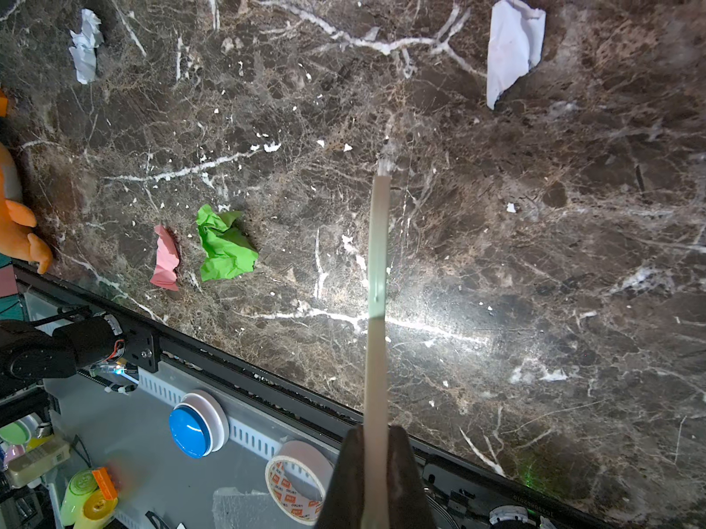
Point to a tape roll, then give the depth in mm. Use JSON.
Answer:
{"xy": [297, 481], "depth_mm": 386}

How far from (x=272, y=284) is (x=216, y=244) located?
2.79 inches

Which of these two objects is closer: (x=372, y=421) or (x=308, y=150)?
(x=372, y=421)

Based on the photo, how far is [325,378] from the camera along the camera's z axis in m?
0.339

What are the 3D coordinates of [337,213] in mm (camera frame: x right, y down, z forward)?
(-14, -46, 294)

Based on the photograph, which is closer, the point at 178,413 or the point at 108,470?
the point at 178,413

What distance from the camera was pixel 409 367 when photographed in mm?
289

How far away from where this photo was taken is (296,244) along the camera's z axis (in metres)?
0.322

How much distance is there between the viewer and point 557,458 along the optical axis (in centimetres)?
24.2

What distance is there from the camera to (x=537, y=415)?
24.3cm

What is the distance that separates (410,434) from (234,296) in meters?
0.254

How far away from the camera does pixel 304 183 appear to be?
0.997 feet

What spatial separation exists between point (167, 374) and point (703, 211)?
2.016ft

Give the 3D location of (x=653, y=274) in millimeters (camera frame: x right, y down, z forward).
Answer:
(210, 7, 193)

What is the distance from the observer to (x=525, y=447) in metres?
0.252

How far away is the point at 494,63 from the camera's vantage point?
210mm

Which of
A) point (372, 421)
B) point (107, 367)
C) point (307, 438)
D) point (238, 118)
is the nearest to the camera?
point (372, 421)

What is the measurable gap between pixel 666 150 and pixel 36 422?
1.109 meters
